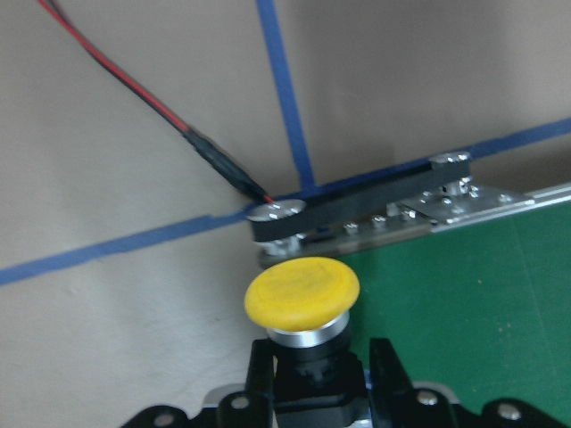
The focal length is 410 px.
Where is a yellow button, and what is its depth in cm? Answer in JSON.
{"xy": [300, 294], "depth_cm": 13.7}
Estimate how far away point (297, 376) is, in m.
0.141
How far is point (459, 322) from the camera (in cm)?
20.8
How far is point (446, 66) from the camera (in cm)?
25.2
